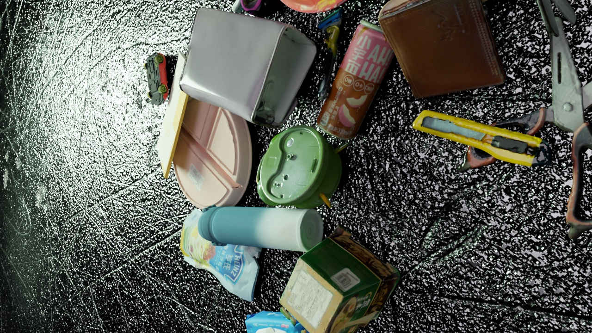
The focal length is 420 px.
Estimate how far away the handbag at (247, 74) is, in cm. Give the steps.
Opposite edges: (189, 41), (304, 79)
Physical size across the view ≈ 18.5 cm
Size in the image = √((304 - 189)² + (79 - 41)²) = 121 px
Distance from the camera = focal length × physical size / size in the image = 420 × 18.5 / 121 = 64.2 cm
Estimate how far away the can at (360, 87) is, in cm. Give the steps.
Opposite edges: (381, 28), (333, 136)
Physical size across the view ≈ 15.3 cm
Size in the image = √((381 - 333)² + (136 - 28)²) = 118 px
Distance from the camera = focal length × physical size / size in the image = 420 × 15.3 / 118 = 54.5 cm
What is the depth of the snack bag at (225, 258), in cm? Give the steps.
Opposite edges: (182, 228), (257, 277)
Physical size across the view ≈ 16.1 cm
Size in the image = √((257 - 182)² + (277 - 228)²) = 90 px
Distance from the camera = focal length × physical size / size in the image = 420 × 16.1 / 90 = 75.1 cm
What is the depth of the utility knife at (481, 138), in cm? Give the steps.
Opposite edges: (413, 122), (549, 156)
Physical size across the view ≈ 15.5 cm
Size in the image = √((549 - 413)² + (156 - 122)²) = 140 px
Distance from the camera = focal length × physical size / size in the image = 420 × 15.5 / 140 = 46.5 cm
